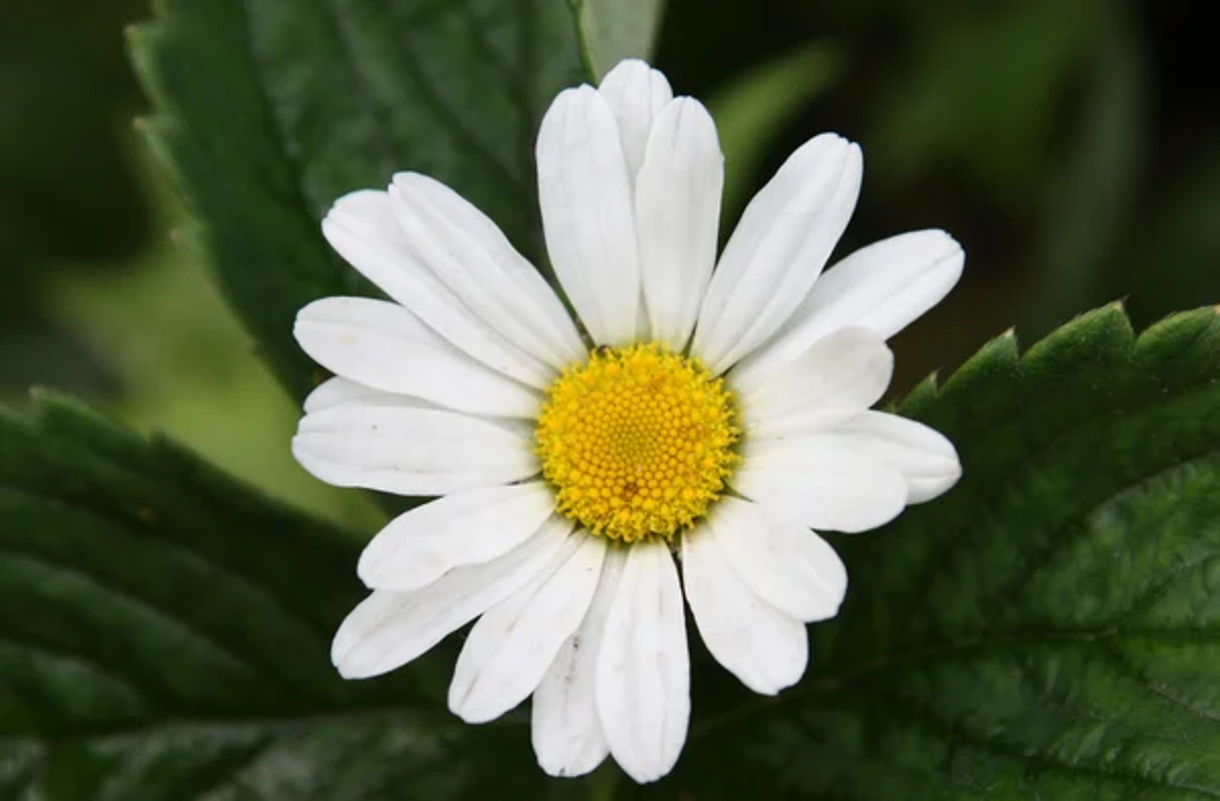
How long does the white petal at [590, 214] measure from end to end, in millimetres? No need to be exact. 19
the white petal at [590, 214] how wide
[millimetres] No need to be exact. 7
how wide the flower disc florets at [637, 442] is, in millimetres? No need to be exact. 15
